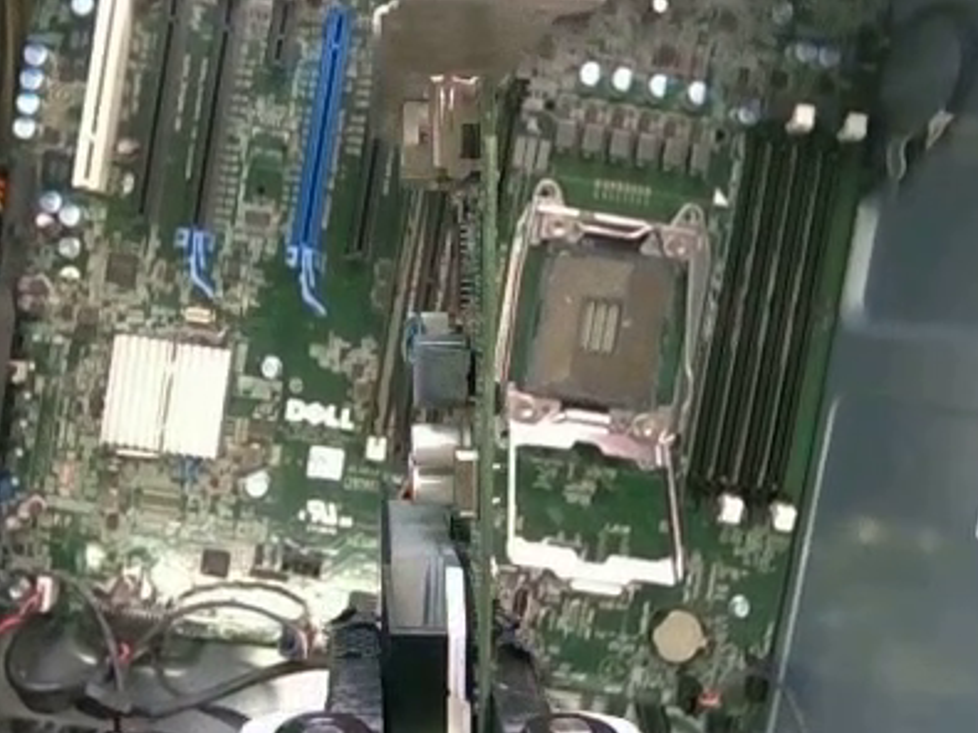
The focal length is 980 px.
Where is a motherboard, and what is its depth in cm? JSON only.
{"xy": [278, 362], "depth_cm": 37.0}
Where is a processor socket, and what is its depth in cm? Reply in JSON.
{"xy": [592, 345], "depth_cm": 37.2}
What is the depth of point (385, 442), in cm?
36.6
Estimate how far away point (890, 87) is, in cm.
36.2
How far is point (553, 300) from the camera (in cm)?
37.1
